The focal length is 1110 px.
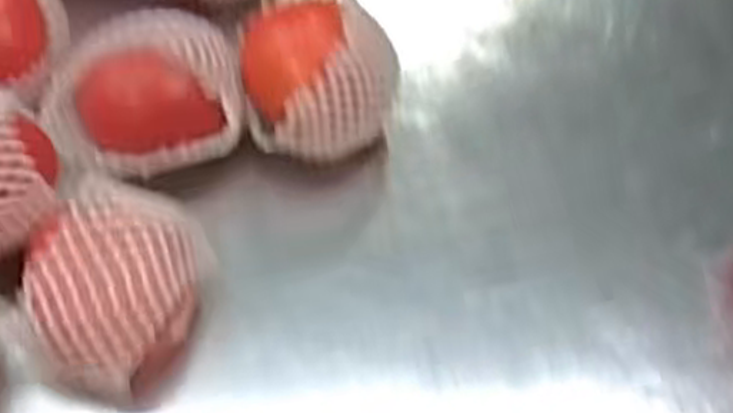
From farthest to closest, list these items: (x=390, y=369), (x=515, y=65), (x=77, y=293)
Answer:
(x=515, y=65) > (x=390, y=369) > (x=77, y=293)

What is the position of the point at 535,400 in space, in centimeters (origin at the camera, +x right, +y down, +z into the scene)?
(8.2, 9.5, 54.4)

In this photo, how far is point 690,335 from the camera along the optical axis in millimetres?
567

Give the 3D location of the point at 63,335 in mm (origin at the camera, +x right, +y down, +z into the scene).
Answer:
(-137, 58, 498)

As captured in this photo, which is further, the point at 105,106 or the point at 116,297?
the point at 105,106

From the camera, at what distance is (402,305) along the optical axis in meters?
0.573

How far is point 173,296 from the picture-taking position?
510 mm

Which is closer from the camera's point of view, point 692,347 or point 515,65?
point 692,347

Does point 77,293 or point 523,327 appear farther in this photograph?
point 523,327

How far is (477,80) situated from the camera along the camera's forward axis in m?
0.636

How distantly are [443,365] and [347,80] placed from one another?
0.150 meters

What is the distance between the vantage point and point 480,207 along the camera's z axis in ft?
1.956

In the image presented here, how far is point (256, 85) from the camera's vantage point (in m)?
0.571

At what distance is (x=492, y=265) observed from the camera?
0.580 m

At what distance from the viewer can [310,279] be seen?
1.912 feet

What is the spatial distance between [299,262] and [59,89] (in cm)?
15.3

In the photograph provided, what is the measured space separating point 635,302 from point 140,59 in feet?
0.915

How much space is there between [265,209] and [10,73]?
0.497 feet

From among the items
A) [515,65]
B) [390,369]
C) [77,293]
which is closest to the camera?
[77,293]

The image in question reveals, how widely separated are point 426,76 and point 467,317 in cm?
14.9

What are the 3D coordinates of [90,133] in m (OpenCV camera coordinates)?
(-0.143, -0.038, 0.570)

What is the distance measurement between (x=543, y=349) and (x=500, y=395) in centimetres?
3.3

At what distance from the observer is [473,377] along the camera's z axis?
550 millimetres
